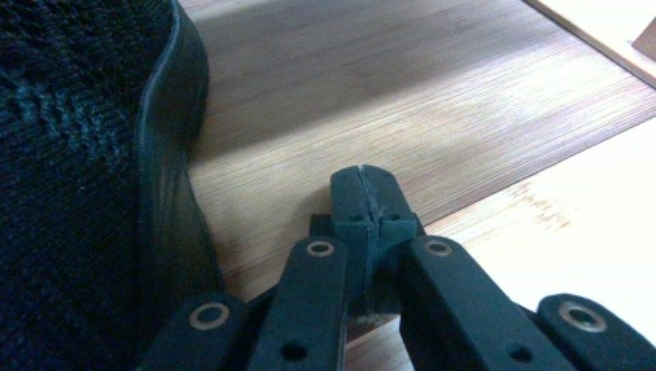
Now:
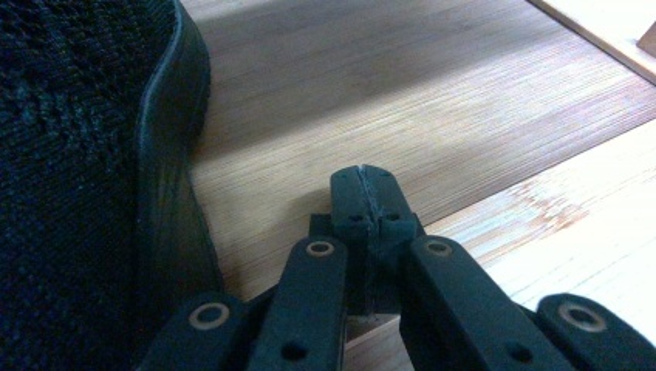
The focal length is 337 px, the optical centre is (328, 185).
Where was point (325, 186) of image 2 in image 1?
[325, 186]
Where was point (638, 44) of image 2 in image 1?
[633, 45]
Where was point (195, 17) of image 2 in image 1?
[193, 17]
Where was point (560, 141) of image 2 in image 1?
[558, 141]
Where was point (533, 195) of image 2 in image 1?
[531, 195]
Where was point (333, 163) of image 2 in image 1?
[332, 163]
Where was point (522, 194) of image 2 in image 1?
[520, 193]
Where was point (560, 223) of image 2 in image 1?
[559, 222]
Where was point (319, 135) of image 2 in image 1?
[318, 135]
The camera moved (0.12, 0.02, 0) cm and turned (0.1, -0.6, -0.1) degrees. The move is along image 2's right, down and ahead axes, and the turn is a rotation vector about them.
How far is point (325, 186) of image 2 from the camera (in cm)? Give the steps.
In image 1: (325, 186)
Lens distortion: small
Without the rotation = (325, 186) rotated by (-0.1, 0.6, 0.1) degrees = (329, 187)
Parallax in x = 329 − 325 = 4 px, too small to triangulate
Depth ≈ 12.2 cm
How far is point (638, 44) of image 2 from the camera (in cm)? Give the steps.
In image 1: (633, 45)
Lens distortion: small
Without the rotation = (633, 45) rotated by (-0.1, 0.6, 0.1) degrees = (640, 45)
Parallax in x = 640 − 638 = 2 px, too small to triangulate
Depth ≈ 15.0 cm
